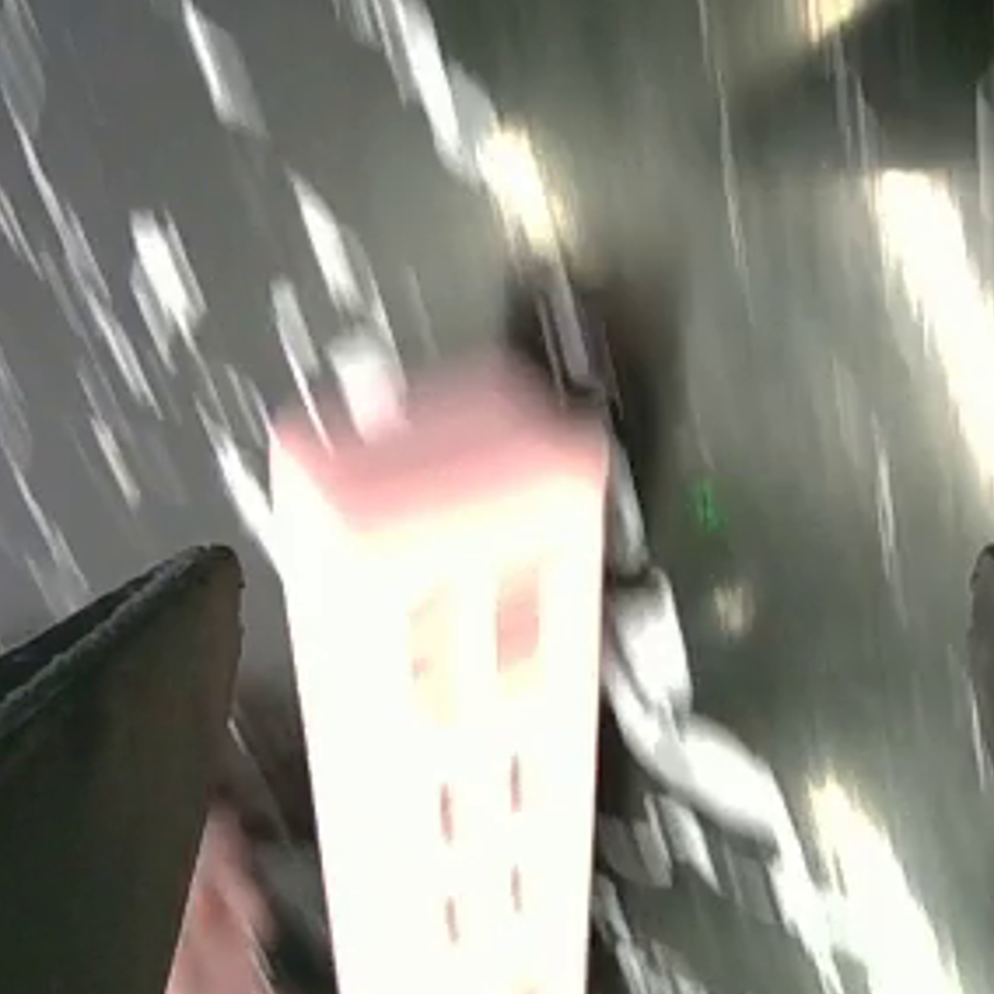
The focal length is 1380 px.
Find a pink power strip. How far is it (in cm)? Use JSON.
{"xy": [435, 530], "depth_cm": 17.8}
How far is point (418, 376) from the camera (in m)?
0.225
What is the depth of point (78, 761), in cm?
10.5
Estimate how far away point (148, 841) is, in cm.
12.1
